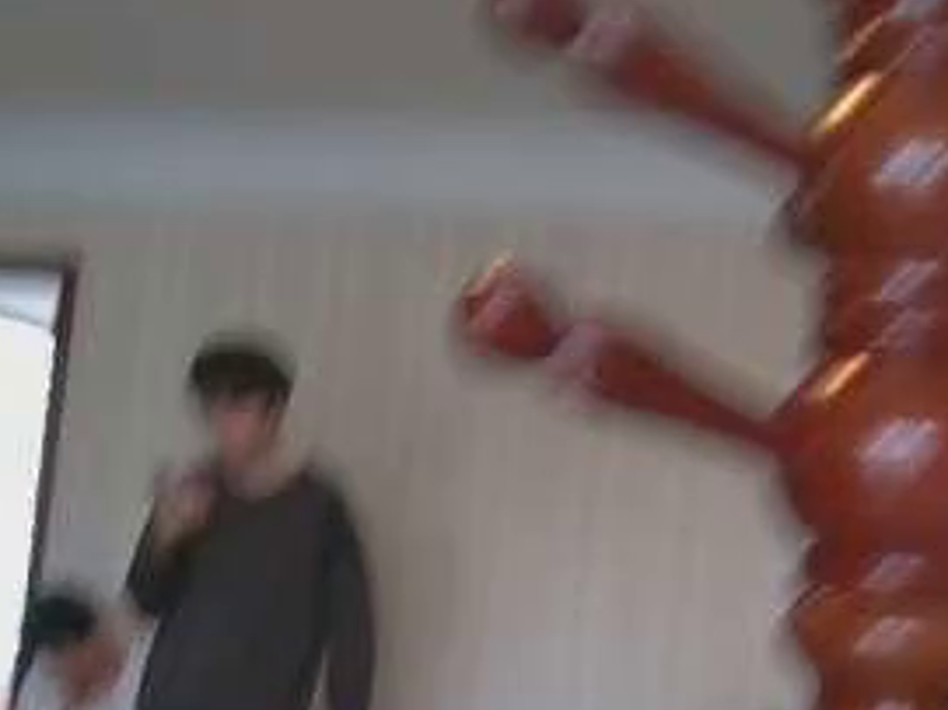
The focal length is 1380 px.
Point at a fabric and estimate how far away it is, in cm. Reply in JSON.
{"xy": [257, 603], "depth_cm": 285.4}
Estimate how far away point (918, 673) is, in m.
0.429
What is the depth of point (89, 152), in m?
4.095
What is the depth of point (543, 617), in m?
3.655
